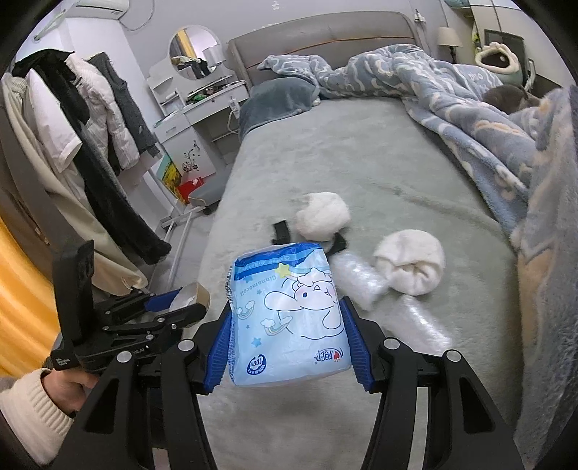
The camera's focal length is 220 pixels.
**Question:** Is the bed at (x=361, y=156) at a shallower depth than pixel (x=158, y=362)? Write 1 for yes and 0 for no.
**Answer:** 0

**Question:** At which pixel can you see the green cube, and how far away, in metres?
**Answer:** not found

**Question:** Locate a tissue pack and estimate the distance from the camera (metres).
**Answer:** (x=287, y=316), 0.101 metres

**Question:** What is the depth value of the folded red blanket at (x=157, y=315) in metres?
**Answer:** not in this picture

